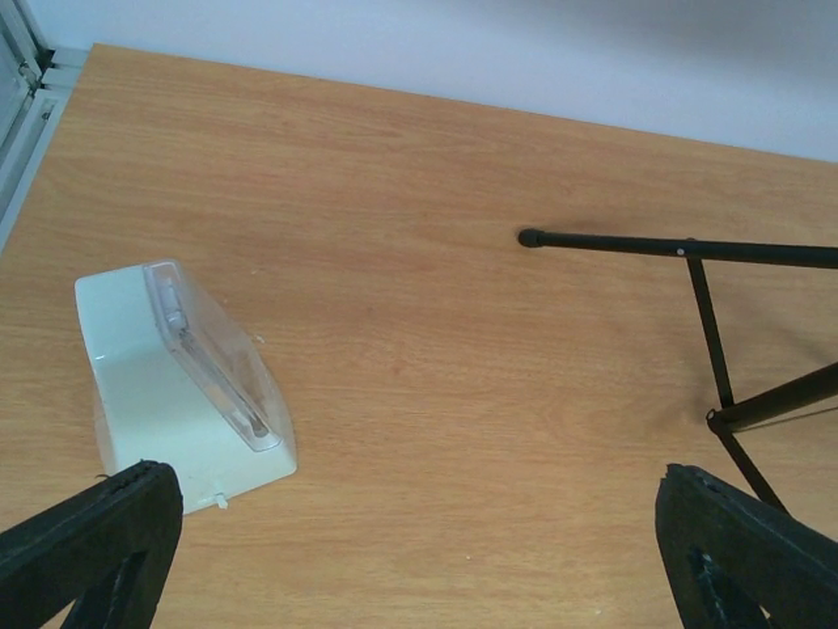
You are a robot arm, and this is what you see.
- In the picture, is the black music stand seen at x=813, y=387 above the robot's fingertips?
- Yes
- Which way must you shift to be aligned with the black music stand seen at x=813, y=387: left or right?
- Right
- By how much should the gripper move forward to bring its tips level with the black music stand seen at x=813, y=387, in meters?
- About 0.223 meters
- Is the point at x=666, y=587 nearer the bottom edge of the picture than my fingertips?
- Yes
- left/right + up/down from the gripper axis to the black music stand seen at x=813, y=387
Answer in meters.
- 0.269 meters right, 0.127 meters down
